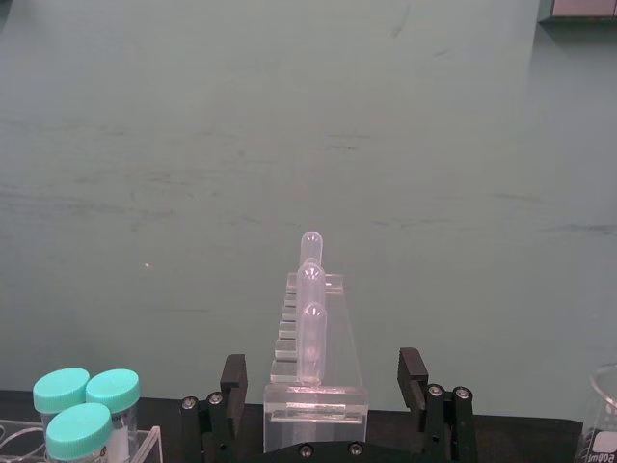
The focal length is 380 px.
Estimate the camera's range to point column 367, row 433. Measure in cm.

38.9 cm

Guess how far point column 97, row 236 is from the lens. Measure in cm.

67.2 cm

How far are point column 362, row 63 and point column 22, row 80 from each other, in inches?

21.5 in

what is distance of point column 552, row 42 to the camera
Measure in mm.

574 mm

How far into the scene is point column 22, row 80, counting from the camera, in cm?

60.9 cm

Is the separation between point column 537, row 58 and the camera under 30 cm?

no

